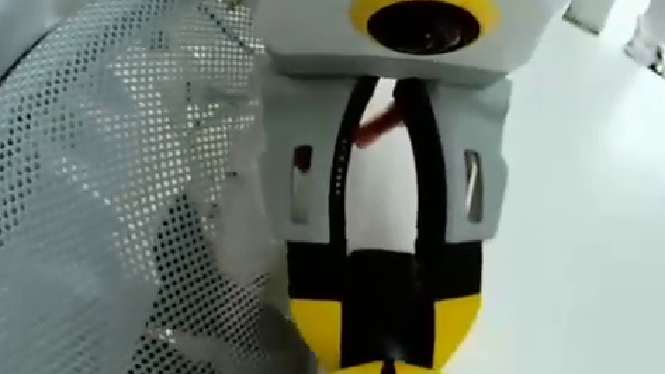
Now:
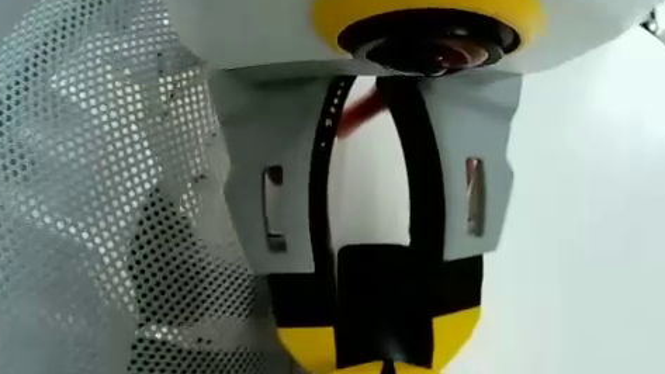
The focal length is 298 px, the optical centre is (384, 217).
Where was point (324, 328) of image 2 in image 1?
[333, 302]
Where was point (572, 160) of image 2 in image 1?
[578, 187]
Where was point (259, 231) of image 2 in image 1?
[285, 203]
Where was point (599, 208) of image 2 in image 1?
[605, 232]
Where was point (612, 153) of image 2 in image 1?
[617, 182]
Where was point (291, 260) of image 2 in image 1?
[310, 231]
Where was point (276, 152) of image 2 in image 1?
[306, 135]
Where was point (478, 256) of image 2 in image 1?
[477, 242]
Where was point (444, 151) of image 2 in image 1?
[446, 143]
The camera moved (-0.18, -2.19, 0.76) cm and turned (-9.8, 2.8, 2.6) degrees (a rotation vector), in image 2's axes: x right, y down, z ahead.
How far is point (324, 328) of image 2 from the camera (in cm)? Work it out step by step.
In image 1: (333, 302)
Lens distortion: too large to triangulate
Depth: about 9.5 cm
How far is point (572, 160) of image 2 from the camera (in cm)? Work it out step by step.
In image 1: (578, 187)
Lens distortion: too large to triangulate
Depth: about 19.7 cm
